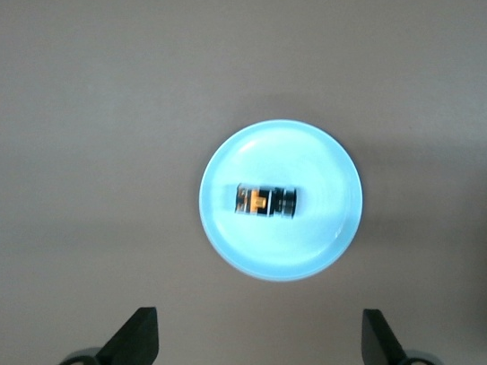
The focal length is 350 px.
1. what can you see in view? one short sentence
A round dish with a small cylindrical item on it, on a plain surface, plus two gripper fingers at the bottom edge.
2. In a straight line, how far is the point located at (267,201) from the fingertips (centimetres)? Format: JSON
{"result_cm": 22}
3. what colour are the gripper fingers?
Black
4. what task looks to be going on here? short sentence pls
Probably picking up or placing a small item on a dish, though the photo alone doesn't confirm which.
